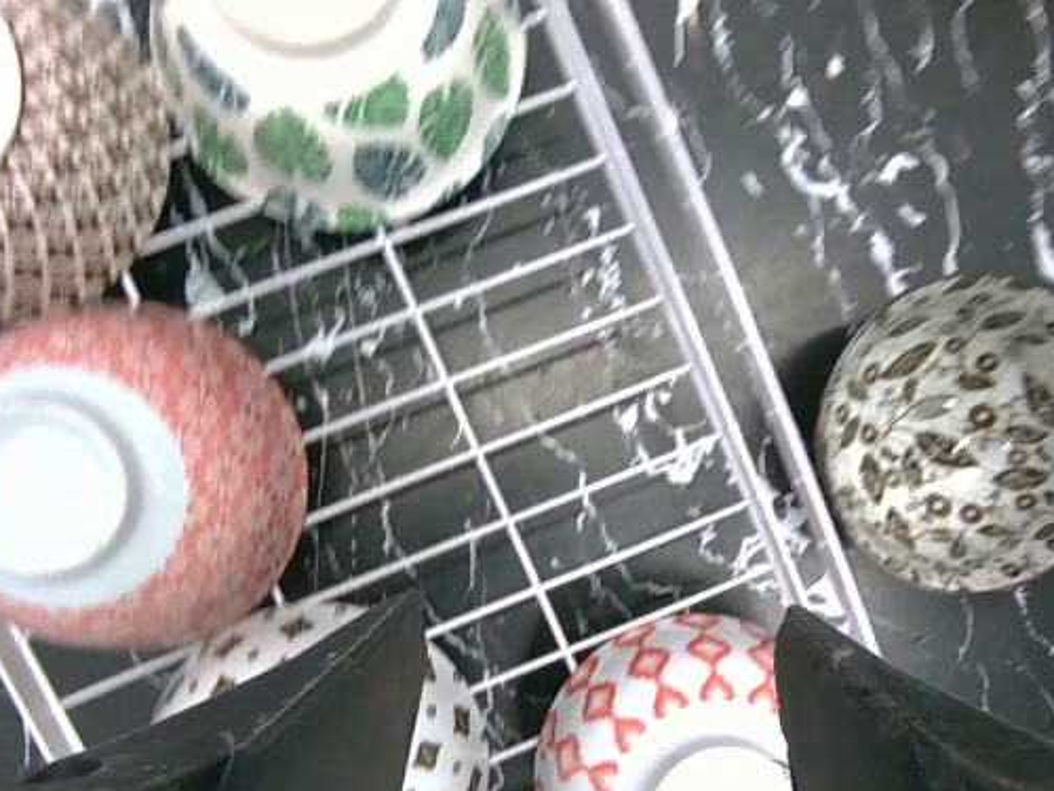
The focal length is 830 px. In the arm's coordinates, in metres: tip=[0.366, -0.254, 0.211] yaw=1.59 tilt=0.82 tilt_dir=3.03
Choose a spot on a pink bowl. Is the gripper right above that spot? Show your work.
Pink bowl: pixel (127, 465)
Spot straight below the gripper: (542, 529)
Gap right in the image ≈ -0.120 m
Gap up in the image ≈ 0.026 m
Image right, in the arm's axes = (cos(yaw), sin(yaw)) = (cos(1.59), sin(1.59)) = (-0.019, 1.000)
Image up, in the arm's axes = (-sin(yaw), cos(yaw)) = (-1.000, -0.019)
Move = gap right * image right + gap up * image up = -0.120 * (-0.019, 1.000) + 0.026 * (-1.000, -0.019) = (-0.024, -0.120) m
Target = tip + move = (0.366, -0.254) + (-0.024, -0.120) = (0.342, -0.374) m
Length of the move = sqrt((-0.024)^2 + (-0.120)^2) = 0.122 m
Lined up (within 0.02 m)? 0.122 >= 0.02, so no
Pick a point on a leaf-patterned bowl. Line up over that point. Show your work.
Leaf-patterned bowl: pixel (348, 114)
Spot straight below the gripper: (542, 529)
Gap right in the image ≈ -0.061 m
Gap up in the image ≈ 0.127 m
Image right, in the arm's axes = (cos(yaw), sin(yaw)) = (cos(1.59), sin(1.59)) = (-0.019, 1.000)
Image up, in the arm's axes = (-sin(yaw), cos(yaw)) = (-1.000, -0.019)
Move = gap right * image right + gap up * image up = -0.061 * (-0.019, 1.000) + 0.127 * (-1.000, -0.019) = (-0.126, -0.063) m
Target = tip + move = (0.366, -0.254) + (-0.126, -0.063) = (0.240, -0.317) m
Length of the move = sqrt((-0.126)^2 + (-0.063)^2) = 0.141 m
Lined up before moving (within 0.02 m)? 0.141 >= 0.02, so no
